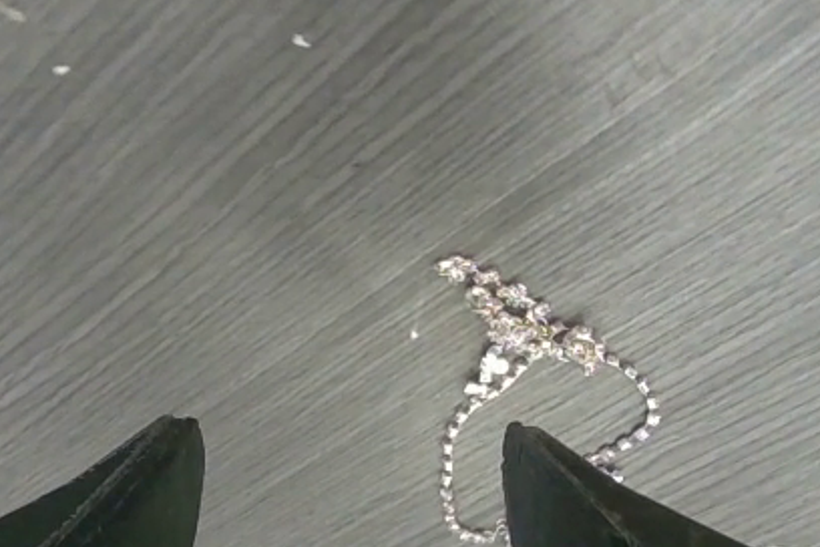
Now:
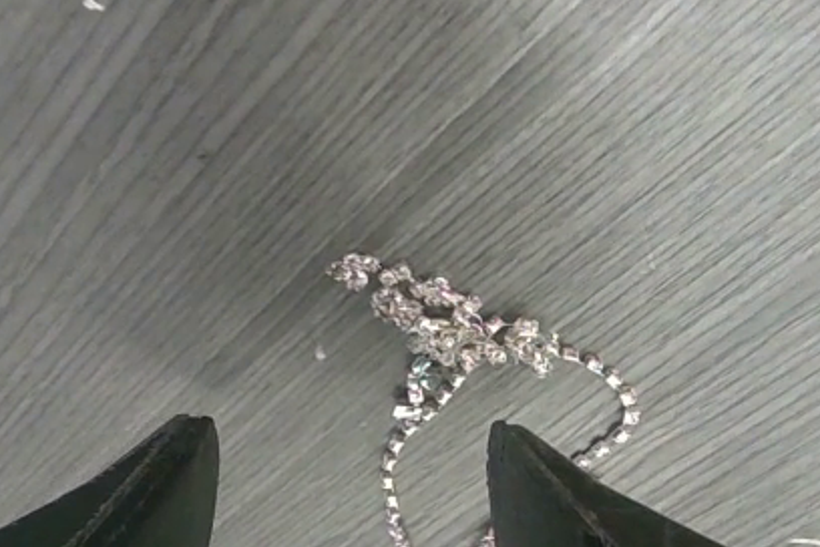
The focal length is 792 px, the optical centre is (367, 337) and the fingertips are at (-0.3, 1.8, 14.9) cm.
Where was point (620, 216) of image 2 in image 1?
[666, 255]
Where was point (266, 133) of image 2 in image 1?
[409, 154]
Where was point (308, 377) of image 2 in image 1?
[401, 351]
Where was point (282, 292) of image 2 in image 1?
[395, 278]
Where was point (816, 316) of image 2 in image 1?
[809, 357]
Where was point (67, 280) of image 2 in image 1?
[228, 246]
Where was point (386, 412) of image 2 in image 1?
[457, 388]
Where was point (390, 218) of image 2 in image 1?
[490, 232]
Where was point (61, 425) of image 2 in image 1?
[190, 365]
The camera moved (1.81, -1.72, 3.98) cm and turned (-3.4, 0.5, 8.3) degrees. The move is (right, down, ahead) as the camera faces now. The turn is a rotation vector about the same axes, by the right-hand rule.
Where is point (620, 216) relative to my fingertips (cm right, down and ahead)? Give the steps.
Same point in image 1: (666, 255)
Lens distortion: small
Corrected for the turn = (666, 255) rotated by (3.4, -0.5, -8.3) degrees = (643, 165)
Shift in y = 165 - 216 = -51 px
Pixels from centre = 165 - 337 = -172 px
Depth = (focal length * move down - pixels from centre * move ahead) / shift = (792 * (-1.72) - (-172) * 3.98) / (-51) = (-1362.24 - (-684.56)) / (-51) = -677.68 / (-51) = 13.3 cm
Right of the camera = (x - centre x) * depth / focal length = (620 - 367) * 13.3 / 792 = 4.2 cm
Down from the camera = (y - centre y) * depth / focal length = (216 - 337) * 13.3 / 792 = -2.0 cm
Offset = (right, down, depth) - fingertips = (4.2, -2.0, 13.3) - (-0.3, 1.8, 14.9) = (4.5, -3.8, -1.6) cm
Is that point where the fingertips would close? no
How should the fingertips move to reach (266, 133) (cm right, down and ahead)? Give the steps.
Same point in image 1: (409, 154)
Lens distortion: small
Corrected for the turn = (409, 154) rotated by (3.4, -0.5, -8.3) degrees = (372, 100)
Shift in x = 372 - 266 = 106 px
Pixels from centre = 372 - 367 = 5 px
Depth = (focal length * move right - pixels from centre * move ahead) / shift = (792 * 1.81 - 5 * 3.98) / 106 = (1433.52 - 19.9) / 106 = 1413.62 / 106 = 13.3 cm
Right of the camera = (x - centre x) * depth / focal length = (266 - 367) * 13.3 / 792 = -1.7 cm
Down from the camera = (y - centre y) * depth / focal length = (133 - 337) * 13.3 / 792 = -3.4 cm
Offset = (right, down, depth) - fingertips = (-1.7, -3.4, 13.3) - (-0.3, 1.8, 14.9) = (-1.4, -5.2, -1.6) cm
Is that point where the fingertips would close? no
